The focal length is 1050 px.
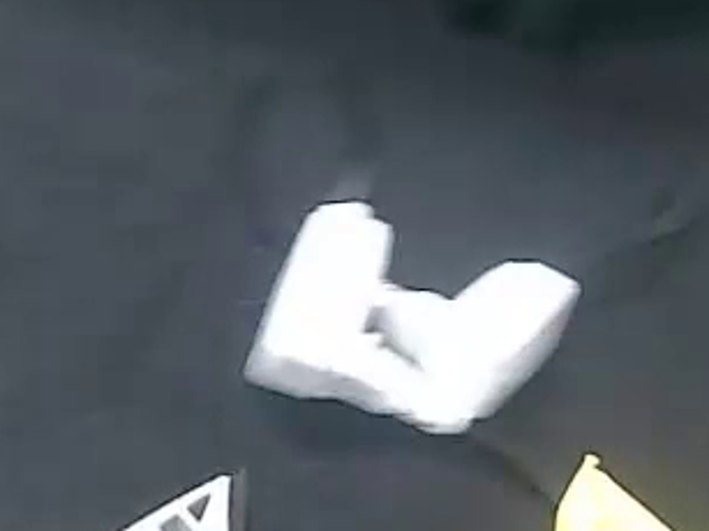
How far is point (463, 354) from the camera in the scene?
29.7 cm

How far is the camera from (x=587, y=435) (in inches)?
12.56

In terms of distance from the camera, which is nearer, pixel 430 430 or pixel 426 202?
pixel 430 430

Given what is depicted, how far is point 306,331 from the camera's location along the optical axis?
288 mm

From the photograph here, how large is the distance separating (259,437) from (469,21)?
268 millimetres

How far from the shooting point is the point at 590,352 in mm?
345

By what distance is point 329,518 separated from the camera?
0.904ft

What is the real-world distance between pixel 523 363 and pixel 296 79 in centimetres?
15.9

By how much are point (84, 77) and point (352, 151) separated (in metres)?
0.102

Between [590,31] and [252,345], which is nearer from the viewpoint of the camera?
[252,345]

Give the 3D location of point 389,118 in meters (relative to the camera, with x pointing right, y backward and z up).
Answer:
(0.013, -0.410, 0.056)

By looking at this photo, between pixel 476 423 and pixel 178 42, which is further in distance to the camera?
pixel 178 42

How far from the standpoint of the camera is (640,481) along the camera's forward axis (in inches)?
12.26

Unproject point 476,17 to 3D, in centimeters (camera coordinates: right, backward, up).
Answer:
(5.5, -49.1, 11.3)

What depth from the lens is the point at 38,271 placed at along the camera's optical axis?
0.313 m

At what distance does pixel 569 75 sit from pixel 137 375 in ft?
0.837

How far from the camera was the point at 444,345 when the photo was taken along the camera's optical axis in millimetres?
301

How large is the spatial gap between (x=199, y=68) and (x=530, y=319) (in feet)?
0.564

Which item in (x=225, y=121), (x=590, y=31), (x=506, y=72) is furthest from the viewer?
(x=590, y=31)

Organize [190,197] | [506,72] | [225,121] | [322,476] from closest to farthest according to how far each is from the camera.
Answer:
[322,476], [190,197], [225,121], [506,72]

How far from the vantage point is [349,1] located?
465mm

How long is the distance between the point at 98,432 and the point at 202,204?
100 mm

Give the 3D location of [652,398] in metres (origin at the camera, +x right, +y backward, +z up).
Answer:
(0.094, -0.337, -0.042)
